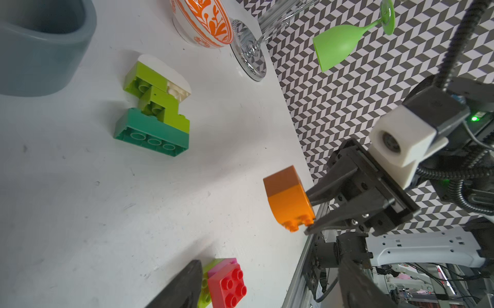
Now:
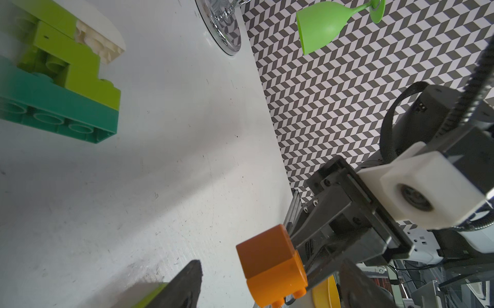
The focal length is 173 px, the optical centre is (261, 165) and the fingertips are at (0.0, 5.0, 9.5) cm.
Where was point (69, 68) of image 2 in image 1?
[164, 110]
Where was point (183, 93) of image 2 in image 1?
[224, 116]
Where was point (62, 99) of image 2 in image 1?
[162, 129]
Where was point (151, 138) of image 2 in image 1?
[206, 151]
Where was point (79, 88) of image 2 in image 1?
[169, 122]
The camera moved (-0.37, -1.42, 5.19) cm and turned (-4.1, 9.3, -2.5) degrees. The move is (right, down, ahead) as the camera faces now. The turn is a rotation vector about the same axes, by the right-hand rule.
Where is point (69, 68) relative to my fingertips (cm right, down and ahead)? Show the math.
Match in image 1: (164, 110)
Lens distortion: small
Corrected for the turn = (164, 110) rotated by (4.1, -9.3, 2.5) degrees = (123, 83)
Disparity in x = 123 − 69 = 54 px
Pixels from centre = 123 − 261 = -138 px
Depth = (focal length × move right − pixels from centre × move ahead) / disparity = (173 × (-0.37) − (-138) × 5.19) / 54 = (-64.01 − (-716.22)) / 54 = 652.21 / 54 = 12.1 cm
Right of the camera ≈ -13.6 cm
Down from the camera ≈ -6.4 cm
From the fingertips = (right, down, depth) − fingertips = (-13.6, -6.4, 12.1) − (0.0, 5.0, 9.5) = (-13.6, -11.4, 2.6) cm
Would closing now pinch that exact spot? no
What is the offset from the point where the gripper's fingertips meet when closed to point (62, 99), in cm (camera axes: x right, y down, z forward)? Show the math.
Match in image 1: (162, 129)
Lens distortion: small
Corrected for the turn = (162, 129) rotated by (4.1, -9.3, 2.5) degrees = (120, 105)
Disparity in x = 120 − 62 = 58 px
Pixels from centre = 120 − 261 = -141 px
Depth = (focal length × move right − pixels from centre × move ahead) / disparity = (173 × (-0.37) − (-141) × 5.19) / 58 = (-64.01 − (-731.79)) / 58 = 667.78 / 58 = 11.5 cm
Right of the camera ≈ -13.3 cm
Down from the camera ≈ -4.1 cm
From the fingertips = (right, down, depth) − fingertips = (-13.3, -4.1, 11.5) − (0.0, 5.0, 9.5) = (-13.3, -9.1, 2.0) cm
Would closing now pinch that exact spot? no
